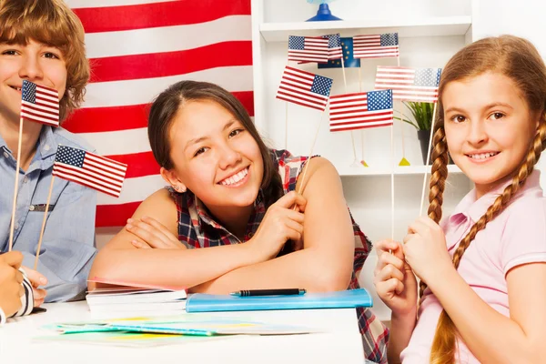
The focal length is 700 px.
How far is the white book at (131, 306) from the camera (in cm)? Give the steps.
Edge pixels: (89, 310), (185, 304)
Real size across the line of sight ≈ 19.9 cm
Apparent size = sqrt((185 - 89)^2 + (310 - 304)^2) = 96 px
Distance = focal length * real size / apparent size = 700 * 19.9 / 96 = 145.1 cm
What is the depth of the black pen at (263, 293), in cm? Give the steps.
Edge pixels: (231, 293), (306, 291)
Real size across the line of sight ≈ 15.8 cm
Apparent size = sqrt((306 - 231)^2 + (293 - 291)^2) = 75 px
Distance = focal length * real size / apparent size = 700 * 15.8 / 75 = 147.5 cm
